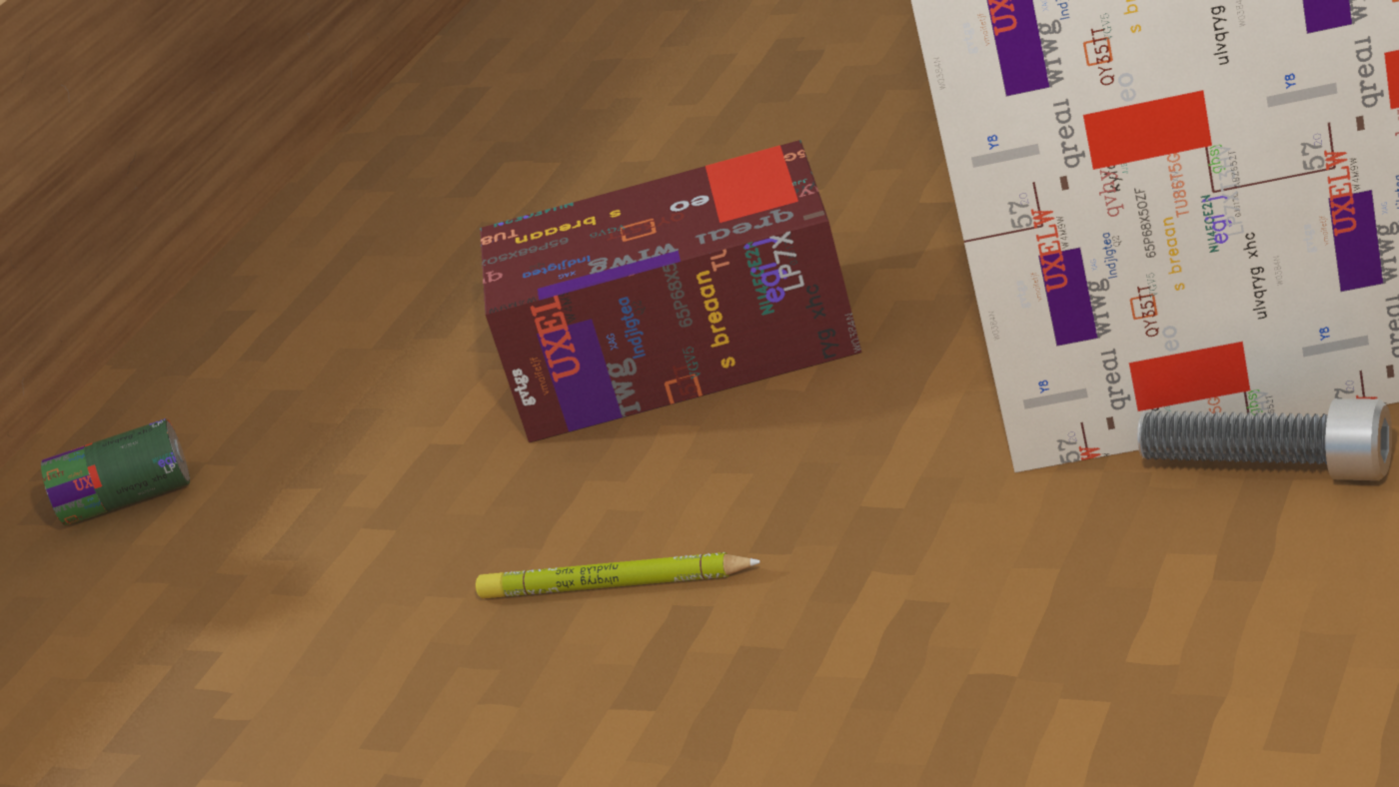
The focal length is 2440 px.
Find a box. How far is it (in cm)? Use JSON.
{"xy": [666, 292], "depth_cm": 107.8}
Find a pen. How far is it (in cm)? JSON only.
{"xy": [611, 574], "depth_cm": 99.0}
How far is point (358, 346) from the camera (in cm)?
123.3
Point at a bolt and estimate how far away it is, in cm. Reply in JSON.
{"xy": [1277, 438], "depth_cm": 93.6}
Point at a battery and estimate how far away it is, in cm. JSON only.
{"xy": [115, 471], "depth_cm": 113.3}
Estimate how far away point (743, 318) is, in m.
1.089
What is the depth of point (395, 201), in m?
1.370
